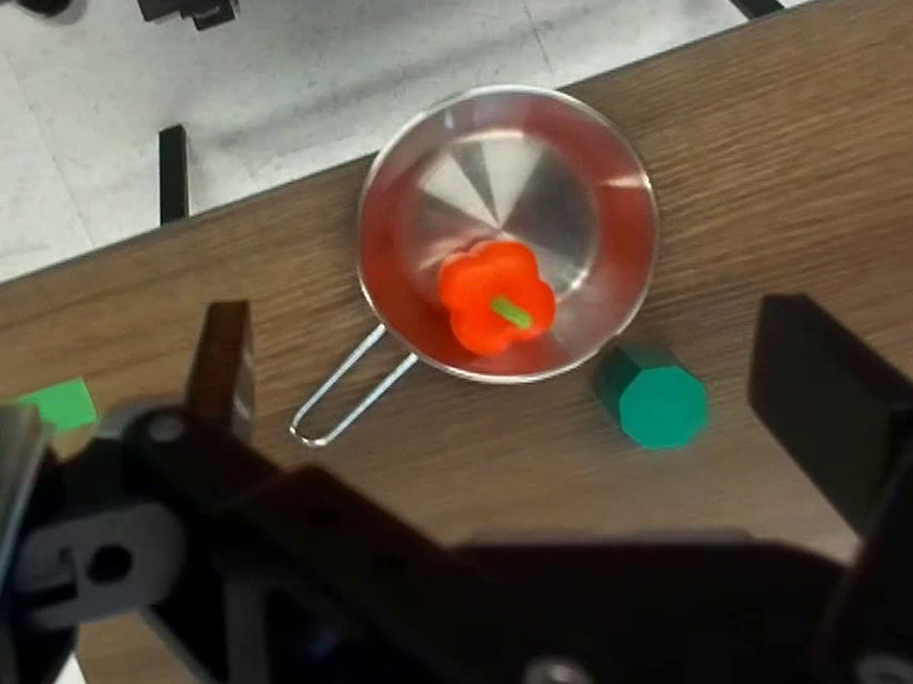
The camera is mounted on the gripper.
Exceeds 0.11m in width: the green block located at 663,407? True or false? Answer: false
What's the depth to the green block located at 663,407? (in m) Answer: The camera is 0.42m from the green block located at 663,407.
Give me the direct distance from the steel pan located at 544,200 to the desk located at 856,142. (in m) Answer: 0.15m or so.
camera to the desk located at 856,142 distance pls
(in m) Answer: The camera is 0.44m from the desk located at 856,142.
